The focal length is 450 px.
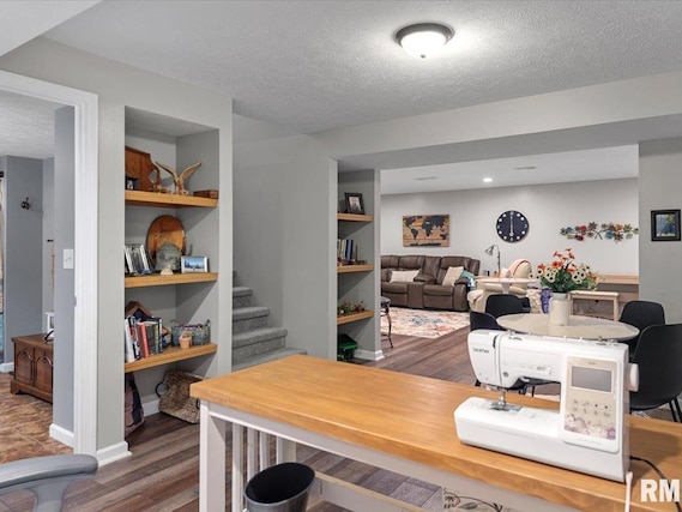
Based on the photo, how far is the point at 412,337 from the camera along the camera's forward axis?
649 centimetres

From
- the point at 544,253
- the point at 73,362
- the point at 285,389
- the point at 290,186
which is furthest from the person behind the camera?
the point at 544,253

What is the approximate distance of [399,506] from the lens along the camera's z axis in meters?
1.70

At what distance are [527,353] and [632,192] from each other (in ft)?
27.4

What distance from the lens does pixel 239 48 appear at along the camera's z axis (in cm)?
264

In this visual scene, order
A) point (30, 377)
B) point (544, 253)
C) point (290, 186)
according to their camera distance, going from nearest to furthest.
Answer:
point (30, 377)
point (290, 186)
point (544, 253)

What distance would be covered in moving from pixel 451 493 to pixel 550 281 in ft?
5.24

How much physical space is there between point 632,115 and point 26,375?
5161 millimetres

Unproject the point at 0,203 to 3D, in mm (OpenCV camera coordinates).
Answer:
(-3569, -554, 4885)

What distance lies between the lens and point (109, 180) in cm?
278

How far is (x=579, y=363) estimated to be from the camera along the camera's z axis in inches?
41.4

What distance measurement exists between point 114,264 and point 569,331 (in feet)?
9.33

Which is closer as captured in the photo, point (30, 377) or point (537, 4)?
point (537, 4)

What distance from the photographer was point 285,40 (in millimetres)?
2522

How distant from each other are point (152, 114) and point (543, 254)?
7.86 metres

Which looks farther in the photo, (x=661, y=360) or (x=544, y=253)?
(x=544, y=253)

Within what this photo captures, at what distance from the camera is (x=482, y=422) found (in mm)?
1096

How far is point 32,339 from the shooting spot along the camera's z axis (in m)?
4.05

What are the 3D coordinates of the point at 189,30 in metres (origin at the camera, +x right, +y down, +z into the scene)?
(-0.79, -1.19, 2.42)

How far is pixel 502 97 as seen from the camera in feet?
11.3

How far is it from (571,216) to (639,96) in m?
6.07

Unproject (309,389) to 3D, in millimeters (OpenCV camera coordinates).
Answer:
(-106, 457, 1566)

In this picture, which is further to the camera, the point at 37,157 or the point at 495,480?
the point at 37,157
